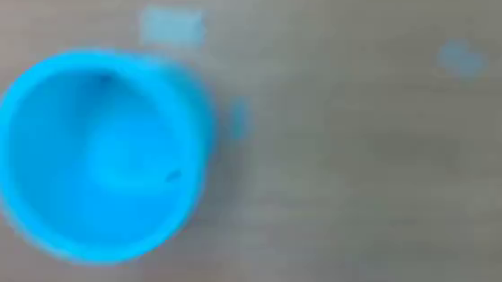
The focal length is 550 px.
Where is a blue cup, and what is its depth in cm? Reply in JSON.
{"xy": [106, 131], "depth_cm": 32.3}
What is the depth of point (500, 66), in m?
0.301
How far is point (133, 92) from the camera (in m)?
0.315
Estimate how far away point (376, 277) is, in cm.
34.6
